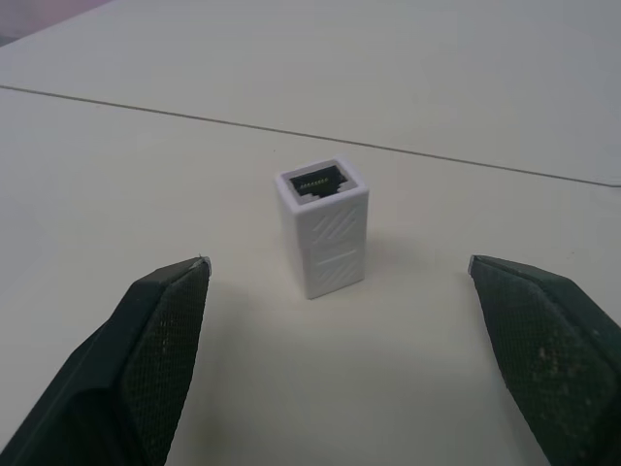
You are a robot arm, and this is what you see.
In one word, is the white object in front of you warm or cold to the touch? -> Unknown
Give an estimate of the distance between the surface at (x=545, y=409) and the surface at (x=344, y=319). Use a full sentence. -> In the real scene, the surface at (x=545, y=409) and the surface at (x=344, y=319) are separated by 5.3cm, point to point.
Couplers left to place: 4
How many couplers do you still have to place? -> 4 couplers
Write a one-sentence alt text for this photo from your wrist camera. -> A small white connector with an open socket on top stands on a pale surface between two dark gripper fingers.
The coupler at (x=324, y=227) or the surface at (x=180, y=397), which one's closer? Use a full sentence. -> Of the surface at (x=180, y=397) and the coupler at (x=324, y=227), the shallower in depth is the surface at (x=180, y=397).
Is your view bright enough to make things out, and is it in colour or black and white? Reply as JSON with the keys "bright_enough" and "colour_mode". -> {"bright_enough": true, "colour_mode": "colour"}
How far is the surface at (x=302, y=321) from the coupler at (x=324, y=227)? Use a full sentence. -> The straight-line distance between the surface at (x=302, y=321) and the coupler at (x=324, y=227) is 3.0cm.
